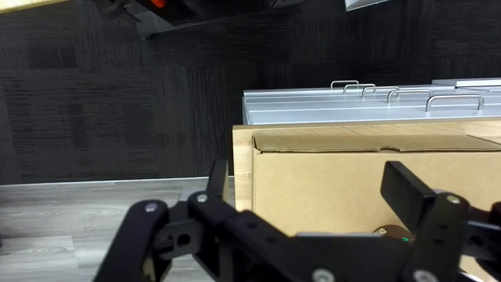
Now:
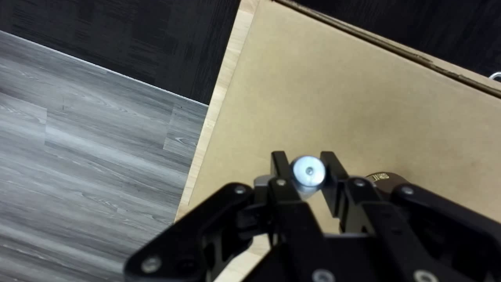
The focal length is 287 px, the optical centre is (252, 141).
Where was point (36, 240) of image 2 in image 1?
out of view
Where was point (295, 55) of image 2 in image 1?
[290, 178]
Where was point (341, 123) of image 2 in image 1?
[339, 207]
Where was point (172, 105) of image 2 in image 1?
[181, 188]
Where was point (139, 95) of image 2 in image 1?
[149, 192]
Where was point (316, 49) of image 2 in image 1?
[302, 170]
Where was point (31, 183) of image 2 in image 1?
out of view
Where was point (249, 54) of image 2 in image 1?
[260, 189]
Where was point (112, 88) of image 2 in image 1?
[124, 195]
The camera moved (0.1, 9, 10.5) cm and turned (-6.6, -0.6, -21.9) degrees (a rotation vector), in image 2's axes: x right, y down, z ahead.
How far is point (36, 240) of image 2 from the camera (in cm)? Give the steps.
Match in image 1: out of view, so can't triangulate
Estimated depth ~ 154.7 cm
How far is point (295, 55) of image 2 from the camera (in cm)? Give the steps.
Match in image 1: (290, 178)
Lens distortion: small
Without the rotation = (290, 178) rotated by (6.6, 0.6, 21.9) degrees = (282, 157)
Parallax in y = 157 - 55 = 102 px
Pixels from centre = 157 - 141 = 16 px
Depth = (focal length * move down - pixels from centre * move ahead) / parallax = (287 * 9 - 16 * 10.5) / 102 = (2583 - 168) / 102 = 2415 / 102 = 23.7 cm
